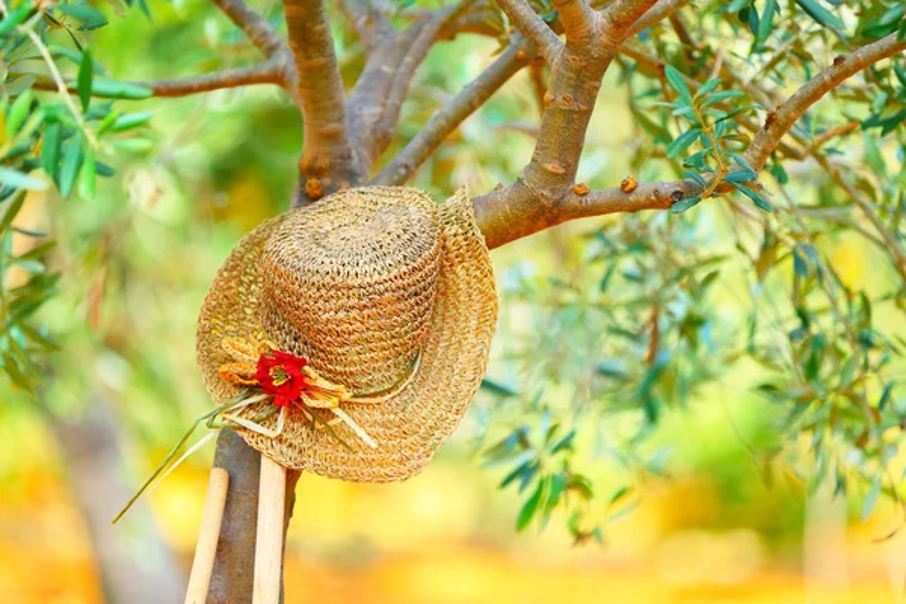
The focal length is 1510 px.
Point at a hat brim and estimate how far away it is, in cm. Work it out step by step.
Location: (406, 406)
Endpoints: (207, 388), (491, 337)
Apparent size = sqrt((491 - 207)^2 + (388 - 337)^2) = 289 px
Real size ≈ 30.6 cm
Distance = focal length * real size / apparent size = 1510 * 30.6 / 289 = 159.9 cm
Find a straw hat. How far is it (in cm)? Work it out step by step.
Location: (352, 332)
Endpoints: (243, 435), (473, 215)
Apparent size = sqrt((473 - 243)^2 + (435 - 215)^2) = 318 px
Real size ≈ 33.4 cm
Distance = focal length * real size / apparent size = 1510 * 33.4 / 318 = 158.6 cm
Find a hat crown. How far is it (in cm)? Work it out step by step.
Location: (354, 284)
Endpoints: (322, 373), (388, 187)
Apparent size = sqrt((388 - 322)^2 + (373 - 187)^2) = 197 px
Real size ≈ 20.6 cm
Distance = focal length * real size / apparent size = 1510 * 20.6 / 197 = 157.9 cm
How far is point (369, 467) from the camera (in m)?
1.57
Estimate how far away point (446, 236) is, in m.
1.60
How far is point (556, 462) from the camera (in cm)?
212.1
